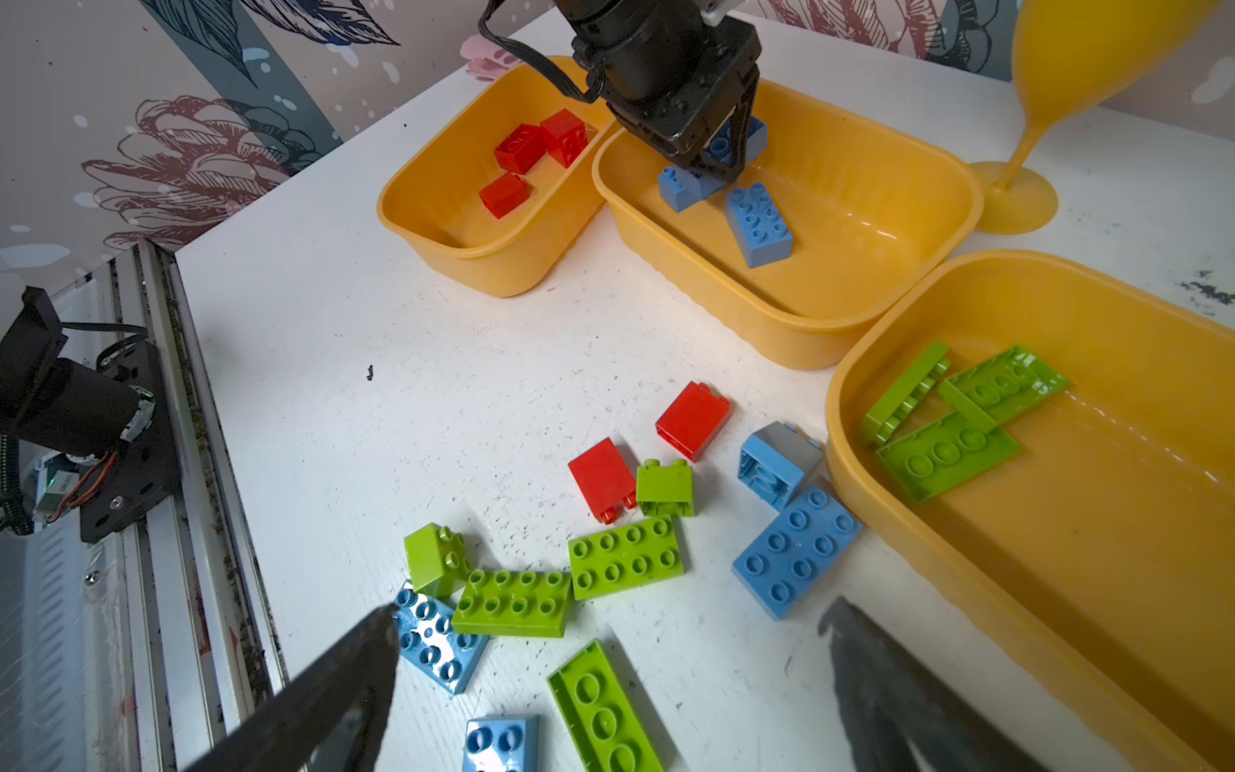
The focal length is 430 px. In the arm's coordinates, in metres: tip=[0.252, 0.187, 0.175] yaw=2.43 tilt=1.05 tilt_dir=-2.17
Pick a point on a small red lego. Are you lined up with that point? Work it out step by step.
Small red lego: at (696, 413)
Where the gripper would land if lowered vertically: (671, 655)
Error right in the picture ≈ 0.028 m
Error up in the picture ≈ 0.123 m
Picture right, in the arm's axes = (cos(yaw), sin(yaw)) = (cos(2.43), sin(2.43)) = (-0.757, 0.653)
Picture up, in the arm's axes = (-sin(yaw), cos(yaw)) = (-0.653, -0.757)
Move = error right · picture right + error up · picture up = 0.028 · (-0.757, 0.653) + 0.123 · (-0.653, -0.757) = (-0.102, -0.075) m
Target = tip + move = (0.252, 0.187) + (-0.102, -0.075) = (0.150, 0.112) m
Length of the move = √((-0.102)² + (-0.075)²) = 0.127 m
Lined up (within 0.02 m)? 0.127 ≥ 0.02, so no
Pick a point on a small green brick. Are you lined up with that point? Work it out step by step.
Small green brick: at (508, 604)
Where the gripper would land if lowered vertically: (671, 655)
Error right in the picture ≈ -0.088 m
Error up in the picture ≈ 0.023 m
Picture right, in the arm's axes = (cos(yaw), sin(yaw)) = (cos(2.43), sin(2.43)) = (-0.757, 0.653)
Picture up, in the arm's axes = (-sin(yaw), cos(yaw)) = (-0.653, -0.757)
Move = error right · picture right + error up · picture up = -0.088 · (-0.757, 0.653) + 0.023 · (-0.653, -0.757) = (0.052, -0.075) m
Target = tip + move = (0.252, 0.187) + (0.052, -0.075) = (0.304, 0.112) m
Length of the move = √(0.052² + (-0.075)²) = 0.091 m
Lined up (within 0.02 m)? 0.091 ≥ 0.02, so no
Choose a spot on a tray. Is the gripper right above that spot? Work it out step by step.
Tray: at (1078, 548)
Where the gripper would land if lowered vertically: (671, 655)
Error right in the picture ≈ 0.206 m
Error up in the picture ≈ 0.039 m
Picture right, in the arm's axes = (cos(yaw), sin(yaw)) = (cos(2.43), sin(2.43)) = (-0.757, 0.653)
Picture up, in the arm's axes = (-sin(yaw), cos(yaw)) = (-0.653, -0.757)
Move = error right · picture right + error up · picture up = 0.206 · (-0.757, 0.653) + 0.039 · (-0.653, -0.757) = (-0.181, 0.105) m
Target = tip + move = (0.252, 0.187) + (-0.181, 0.105) = (0.071, 0.292) m
Length of the move = √((-0.181)² + 0.105²) = 0.209 m
Lined up (within 0.02 m)? 0.209 ≥ 0.02, so no
